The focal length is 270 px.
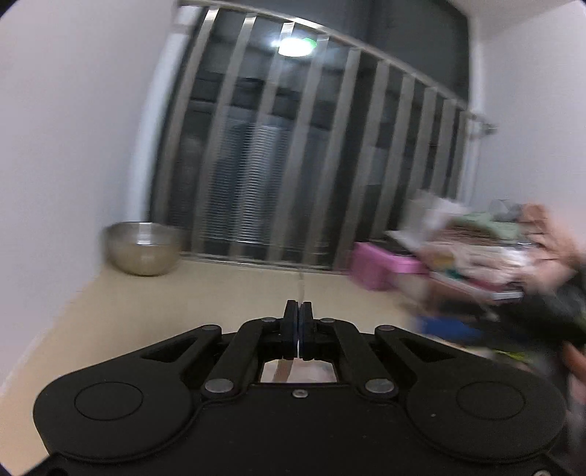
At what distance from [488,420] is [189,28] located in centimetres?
106.9

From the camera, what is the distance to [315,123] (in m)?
0.876

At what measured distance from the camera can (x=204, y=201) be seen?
2.593 feet

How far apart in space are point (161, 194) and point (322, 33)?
0.738 metres

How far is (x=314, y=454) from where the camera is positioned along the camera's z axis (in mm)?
37

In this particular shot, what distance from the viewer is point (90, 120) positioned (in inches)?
14.37

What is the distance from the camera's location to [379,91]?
87.2 centimetres

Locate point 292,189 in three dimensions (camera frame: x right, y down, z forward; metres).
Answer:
(-0.024, -0.175, 0.885)

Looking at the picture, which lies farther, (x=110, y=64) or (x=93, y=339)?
(x=110, y=64)

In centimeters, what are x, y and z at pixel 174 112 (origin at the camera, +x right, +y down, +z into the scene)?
(-37.4, -38.7, 68.9)

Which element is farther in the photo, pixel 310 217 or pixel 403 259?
pixel 310 217

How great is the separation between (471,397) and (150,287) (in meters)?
0.587

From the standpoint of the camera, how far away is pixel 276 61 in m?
0.770

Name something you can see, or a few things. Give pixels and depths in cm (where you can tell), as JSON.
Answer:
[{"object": "thin pale shoelace", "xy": [302, 284], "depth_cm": 75.4}, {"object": "barred window", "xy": [293, 147]}]

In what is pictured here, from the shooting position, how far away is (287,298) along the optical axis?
0.633 metres

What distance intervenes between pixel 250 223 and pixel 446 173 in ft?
2.879

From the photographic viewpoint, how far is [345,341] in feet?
0.264

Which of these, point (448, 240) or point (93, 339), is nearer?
point (93, 339)
